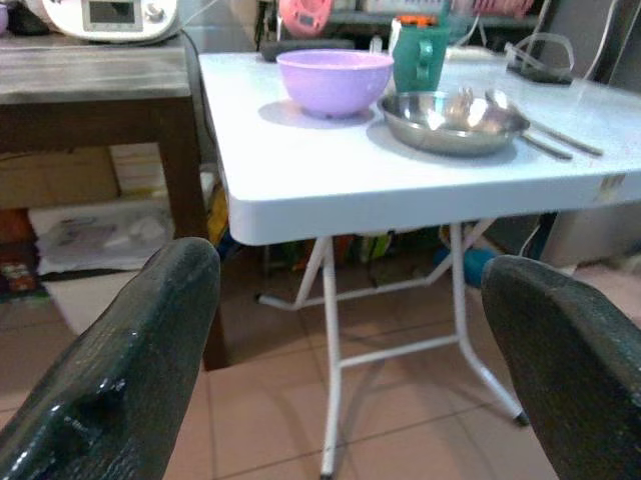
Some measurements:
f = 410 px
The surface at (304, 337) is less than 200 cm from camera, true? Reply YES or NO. YES
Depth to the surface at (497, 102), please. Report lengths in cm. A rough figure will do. 53 cm
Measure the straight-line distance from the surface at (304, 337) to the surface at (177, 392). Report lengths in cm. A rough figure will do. 109 cm
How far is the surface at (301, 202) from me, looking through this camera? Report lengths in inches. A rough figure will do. 13 in
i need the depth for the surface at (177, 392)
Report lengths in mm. 76 mm
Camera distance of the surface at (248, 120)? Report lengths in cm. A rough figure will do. 49 cm
